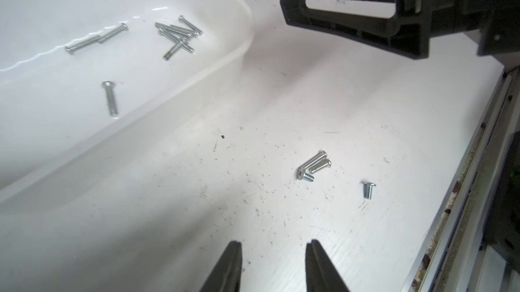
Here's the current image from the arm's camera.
[request] Does the screw at (123, 27) appear on the left or right relative to the tool tip?
[reply] Left.
[request] tool tip to the white storage box at (60, 142), in tool frame
A rough figure will do.
[reply] Left: 181mm, up: 7mm and forward: 85mm.
[request] vertical distance from gripper axis to the screw at (123, 27) (gripper frame)? A rough figure will do.
[reply] Up: 88mm.
[request] How far in front of the end effector tip, along its axis, is the screw at (123, 27)? A rough figure will do.
[reply] 186mm.
